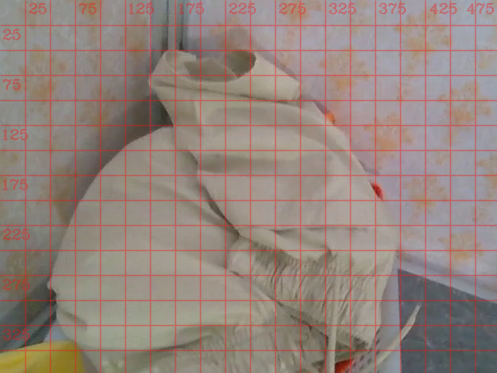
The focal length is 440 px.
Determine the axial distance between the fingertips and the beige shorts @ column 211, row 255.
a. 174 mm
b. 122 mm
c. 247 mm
c.
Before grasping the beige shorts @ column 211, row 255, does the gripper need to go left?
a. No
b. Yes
b.
